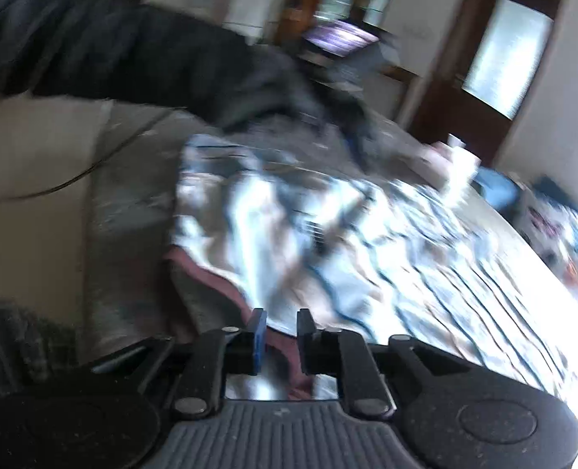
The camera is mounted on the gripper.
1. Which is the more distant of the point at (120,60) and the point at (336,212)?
The point at (336,212).
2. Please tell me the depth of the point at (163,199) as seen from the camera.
277 millimeters.
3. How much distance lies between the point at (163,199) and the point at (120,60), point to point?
146 millimeters.
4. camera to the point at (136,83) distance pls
246 millimeters.
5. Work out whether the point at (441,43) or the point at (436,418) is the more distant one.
The point at (441,43).
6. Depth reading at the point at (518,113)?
1517 millimeters.
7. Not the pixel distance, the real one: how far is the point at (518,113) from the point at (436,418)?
2266 millimeters.
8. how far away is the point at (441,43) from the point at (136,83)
2589 millimeters.
